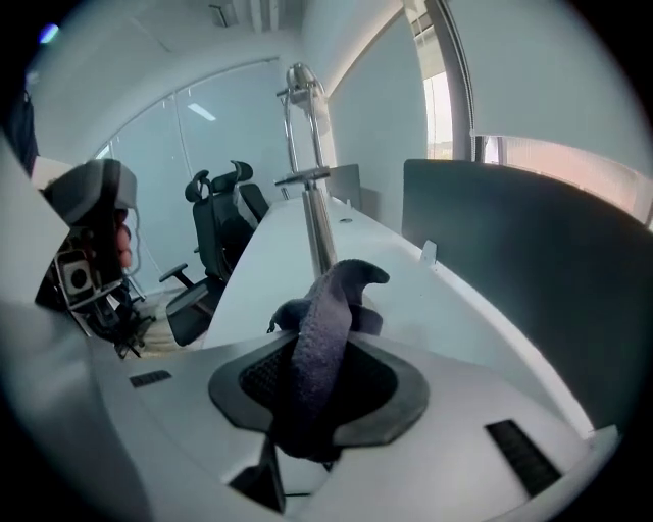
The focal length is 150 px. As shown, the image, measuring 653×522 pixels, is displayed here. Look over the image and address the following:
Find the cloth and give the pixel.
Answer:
(343, 290)

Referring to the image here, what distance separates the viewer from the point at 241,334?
277 mm

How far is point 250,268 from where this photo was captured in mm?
496

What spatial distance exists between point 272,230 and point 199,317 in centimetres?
61.3

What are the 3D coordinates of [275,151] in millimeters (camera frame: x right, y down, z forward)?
(-519, -1122, 1378)

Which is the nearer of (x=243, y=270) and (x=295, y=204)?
(x=243, y=270)

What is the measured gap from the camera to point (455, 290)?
283mm

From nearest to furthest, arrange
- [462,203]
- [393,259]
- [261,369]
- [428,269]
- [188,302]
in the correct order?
[261,369] → [462,203] → [428,269] → [393,259] → [188,302]

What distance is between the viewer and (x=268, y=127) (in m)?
1.23

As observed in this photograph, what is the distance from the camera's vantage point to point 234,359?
0.06 metres

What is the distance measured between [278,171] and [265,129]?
1.519 ft

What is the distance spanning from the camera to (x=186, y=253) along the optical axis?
1643 mm

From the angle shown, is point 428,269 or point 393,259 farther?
point 393,259

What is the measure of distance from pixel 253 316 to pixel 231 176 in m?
1.56

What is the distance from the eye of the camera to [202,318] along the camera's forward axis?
0.65 meters

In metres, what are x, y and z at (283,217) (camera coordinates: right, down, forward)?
(-0.289, -0.279, 1.004)

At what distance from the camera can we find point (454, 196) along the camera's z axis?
9.75 inches

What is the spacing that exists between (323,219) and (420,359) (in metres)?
0.14
